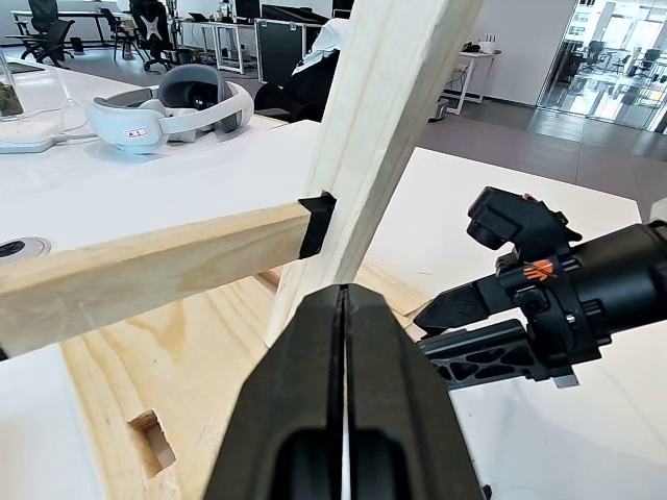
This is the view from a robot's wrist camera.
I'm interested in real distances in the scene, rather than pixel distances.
measured distance point (520, 181) to point (477, 370): 50 cm
depth to the tilted leg at (386, 125): 11 cm
point (520, 181) depth value: 55 cm
d(the tilted leg at (386, 125), point (197, 360)): 18 cm
